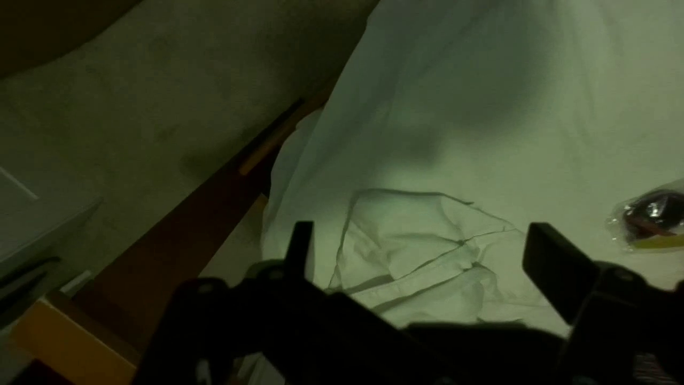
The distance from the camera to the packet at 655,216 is 37.1 centimetres.
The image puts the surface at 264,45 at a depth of 107.8 centimetres.
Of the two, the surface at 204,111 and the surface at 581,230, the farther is the surface at 204,111.
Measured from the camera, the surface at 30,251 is 112.2 centimetres away.
